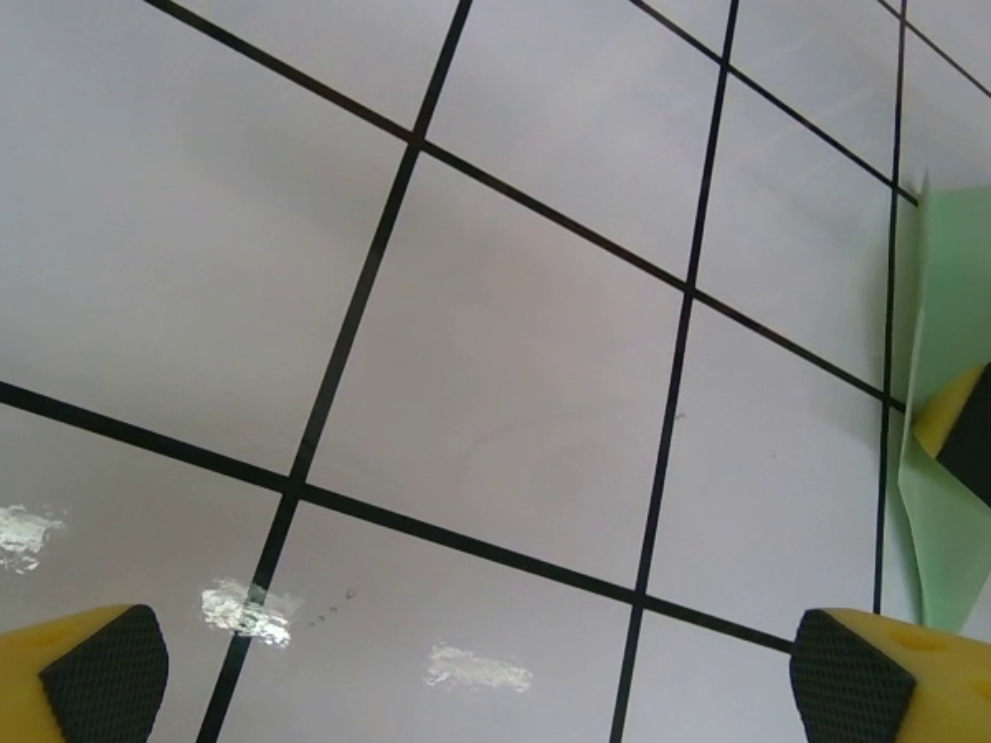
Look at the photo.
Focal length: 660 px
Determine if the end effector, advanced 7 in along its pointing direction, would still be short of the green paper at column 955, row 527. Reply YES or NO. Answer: NO
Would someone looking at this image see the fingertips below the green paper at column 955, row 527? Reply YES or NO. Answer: YES
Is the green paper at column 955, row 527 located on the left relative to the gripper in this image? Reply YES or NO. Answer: NO
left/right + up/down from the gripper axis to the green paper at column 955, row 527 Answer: 7.1 in to the right / 3.1 in down
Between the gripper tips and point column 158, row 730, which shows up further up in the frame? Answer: the gripper tips
